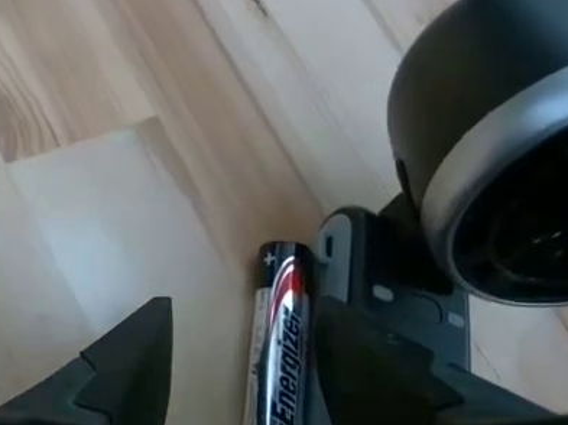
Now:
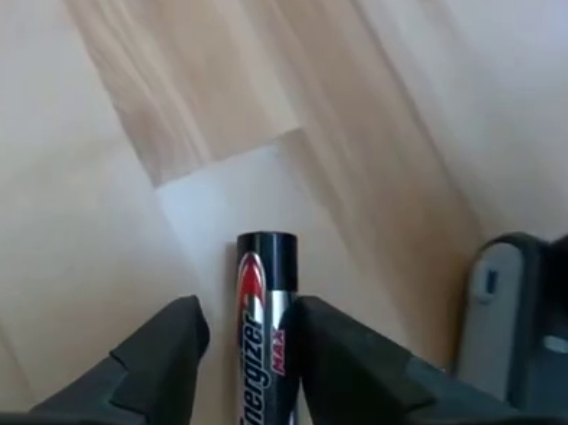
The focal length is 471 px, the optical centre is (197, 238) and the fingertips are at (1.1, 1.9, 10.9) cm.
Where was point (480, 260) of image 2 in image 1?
[321, 230]
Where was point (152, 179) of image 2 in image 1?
[5, 155]
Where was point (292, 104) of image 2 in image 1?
[148, 96]
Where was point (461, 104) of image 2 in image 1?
[301, 110]
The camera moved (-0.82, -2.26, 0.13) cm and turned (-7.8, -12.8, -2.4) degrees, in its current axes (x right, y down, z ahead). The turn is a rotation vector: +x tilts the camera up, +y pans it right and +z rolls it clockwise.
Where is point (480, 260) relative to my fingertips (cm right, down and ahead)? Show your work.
Same point in image 1: (321, 230)
Lens distortion: small
With the camera's turn undone = (321, 230) rotated by (7.8, 12.8, 2.4) degrees = (447, 169)
Shift in y = 169 − 260 = -91 px
Pixels from centre = 169 − 238 = -69 px
Depth = (focal length × move down − pixels from centre × move ahead) / shift = (471 × (-2.26) − (-69) × 0.13) / (-91) = (-1064.46 − (-8.97)) / (-91) = -1055.49 / (-91) = 11.6 cm
Right of the camera = (x − centre x) × depth / focal length = (480 − 197) × 11.6 / 471 = 7.0 cm
Down from the camera = (y − centre y) × depth / focal length = (260 − 238) × 11.6 / 471 = 0.5 cm
Offset = (right, down, depth) − fingertips = (7.0, 0.5, 11.6) − (1.1, 1.9, 10.9) = (5.9, -1.4, 0.7) cm
Would closing now pinch that exact spot? no
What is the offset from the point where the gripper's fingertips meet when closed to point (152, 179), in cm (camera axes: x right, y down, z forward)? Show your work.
Same point in image 1: (5, 155)
Lens distortion: small
With the camera's turn undone = (5, 155) rotated by (7.8, 12.8, 2.4) degrees = (120, 88)
Shift in y = 88 − 179 = -91 px
Pixels from centre = 88 − 238 = -150 px
Depth = (focal length × move down − pixels from centre × move ahead) / shift = (471 × (-2.26) − (-150) × 0.13) / (-91) = (-1064.46 − (-19.5)) / (-91) = -1044.96 / (-91) = 11.5 cm
Right of the camera = (x − centre x) × depth / focal length = (152 − 197) × 11.5 / 471 = -1.1 cm
Down from the camera = (y − centre y) × depth / focal length = (179 − 238) × 11.5 / 471 = -1.4 cm
Offset = (right, down, depth) − fingertips = (-1.1, -1.4, 11.5) − (1.1, 1.9, 10.9) = (-2.2, -3.3, 0.6) cm
Would closing now pinch that exact spot? no
